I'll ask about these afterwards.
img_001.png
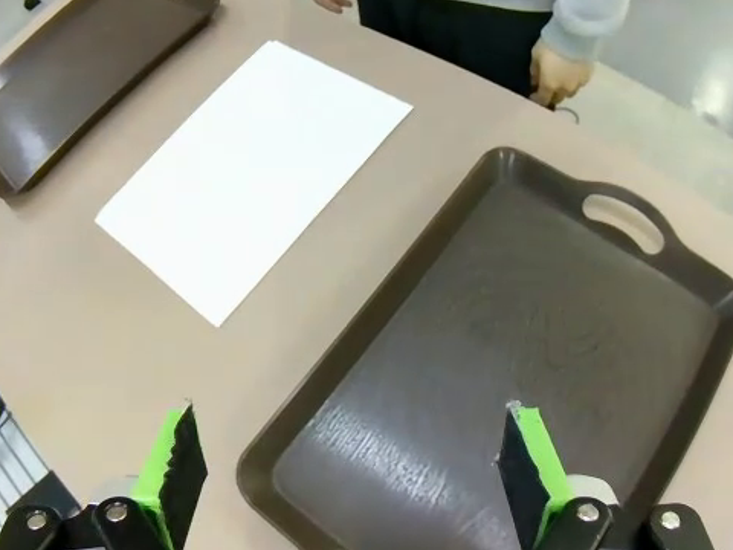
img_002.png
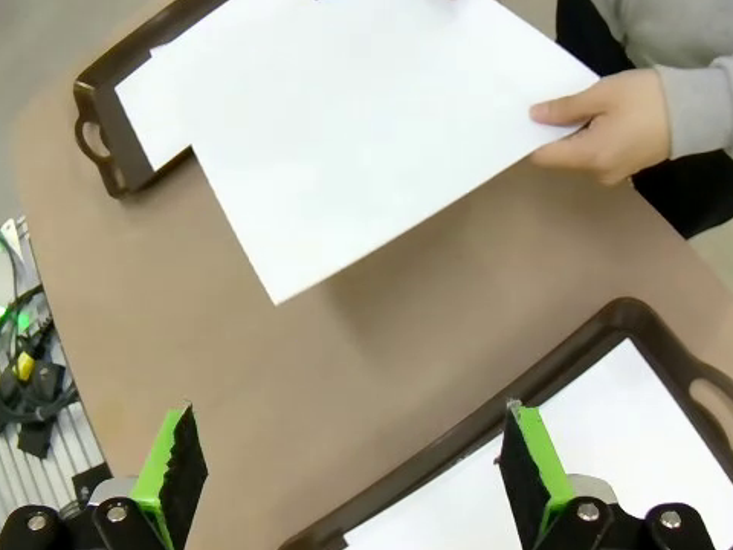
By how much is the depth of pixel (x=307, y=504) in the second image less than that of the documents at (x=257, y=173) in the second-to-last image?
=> 9.0 centimetres
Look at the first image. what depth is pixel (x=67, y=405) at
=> about 47.3 centimetres
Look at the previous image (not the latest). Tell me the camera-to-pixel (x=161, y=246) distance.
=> about 53.2 centimetres
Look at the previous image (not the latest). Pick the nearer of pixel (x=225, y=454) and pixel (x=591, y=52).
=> pixel (x=225, y=454)
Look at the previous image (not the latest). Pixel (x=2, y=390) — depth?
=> about 48.7 centimetres
